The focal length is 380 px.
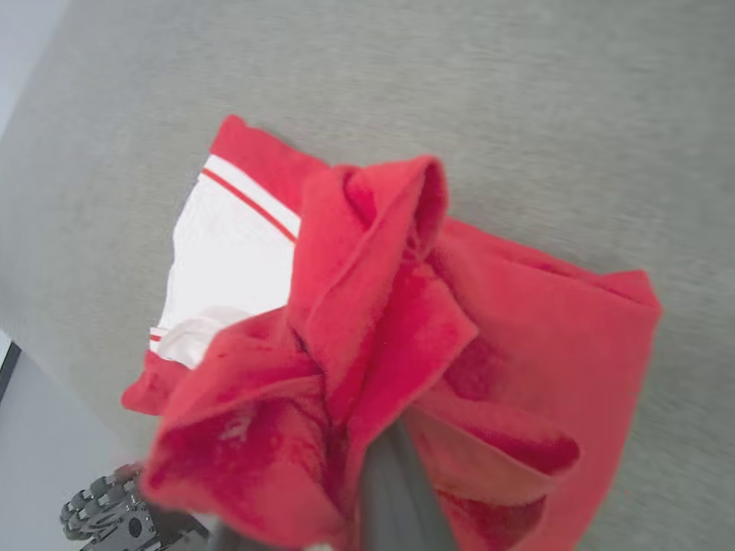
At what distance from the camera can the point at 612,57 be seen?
0.187m

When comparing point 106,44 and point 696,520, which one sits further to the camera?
point 106,44

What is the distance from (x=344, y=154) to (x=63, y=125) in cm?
31.6

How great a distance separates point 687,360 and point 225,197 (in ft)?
0.764

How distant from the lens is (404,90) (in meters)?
0.215

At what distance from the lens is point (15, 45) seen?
0.667m

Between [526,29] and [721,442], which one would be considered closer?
[721,442]

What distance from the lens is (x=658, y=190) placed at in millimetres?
168

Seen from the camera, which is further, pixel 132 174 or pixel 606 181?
pixel 132 174

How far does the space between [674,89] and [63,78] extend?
507 mm

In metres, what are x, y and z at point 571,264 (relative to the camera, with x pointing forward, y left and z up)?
(0.169, -0.086, 0.005)

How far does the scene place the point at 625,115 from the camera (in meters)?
0.179

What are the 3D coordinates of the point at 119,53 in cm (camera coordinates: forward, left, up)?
(33.1, 23.4, 21.1)

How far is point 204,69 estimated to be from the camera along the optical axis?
0.278 m

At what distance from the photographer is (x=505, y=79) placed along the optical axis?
0.654 ft

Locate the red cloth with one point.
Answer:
(391, 321)

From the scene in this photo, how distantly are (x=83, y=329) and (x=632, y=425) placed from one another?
35.6 centimetres

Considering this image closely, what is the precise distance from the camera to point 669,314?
158 millimetres
